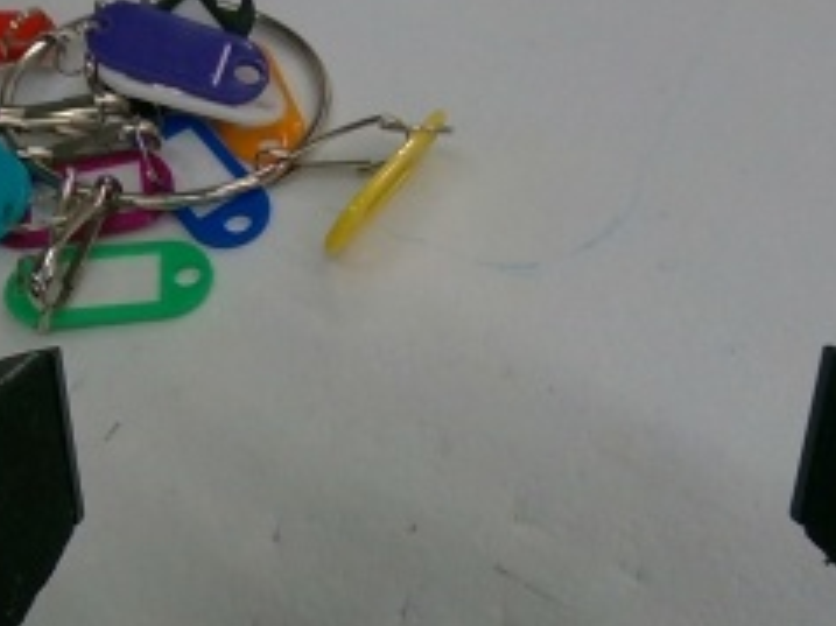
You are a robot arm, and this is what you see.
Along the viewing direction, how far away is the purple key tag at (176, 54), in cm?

approx. 19.3 cm

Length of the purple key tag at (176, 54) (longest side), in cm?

approx. 4.4 cm

